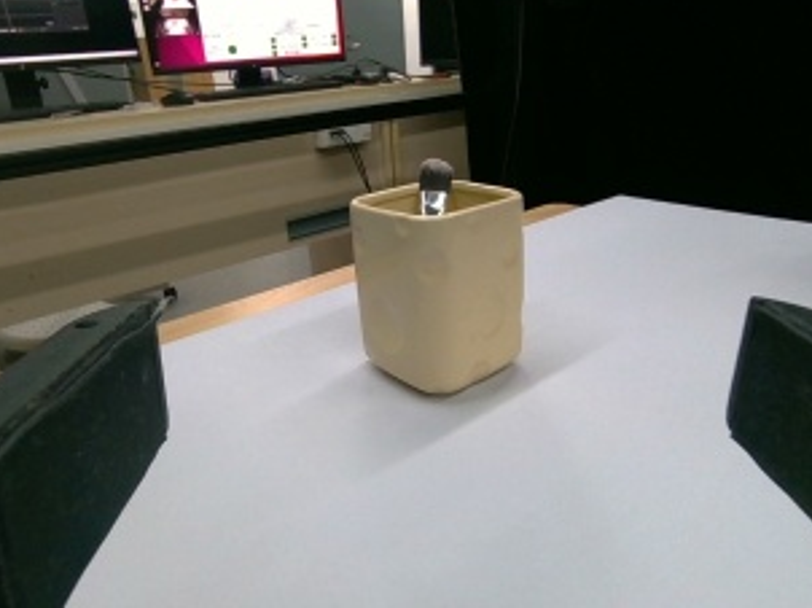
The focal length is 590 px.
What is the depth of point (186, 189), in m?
1.46
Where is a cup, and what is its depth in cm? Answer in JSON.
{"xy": [436, 289], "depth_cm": 30.9}
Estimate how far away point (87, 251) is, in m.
1.38
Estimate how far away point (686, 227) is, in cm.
60.6
